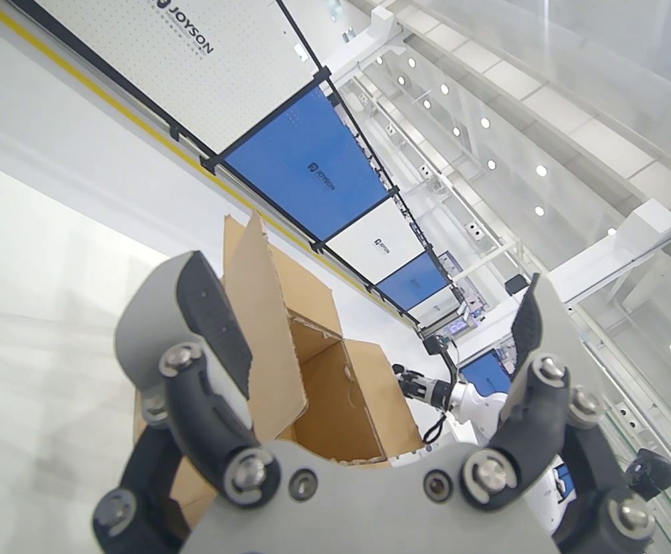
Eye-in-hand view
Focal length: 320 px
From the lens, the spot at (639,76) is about 5.5 metres away.
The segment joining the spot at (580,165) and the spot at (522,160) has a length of 1.4 metres.
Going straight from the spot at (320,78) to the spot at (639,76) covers 7.8 metres.
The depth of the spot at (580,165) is 6.9 metres.
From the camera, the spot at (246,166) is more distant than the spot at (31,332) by 2.3 metres.
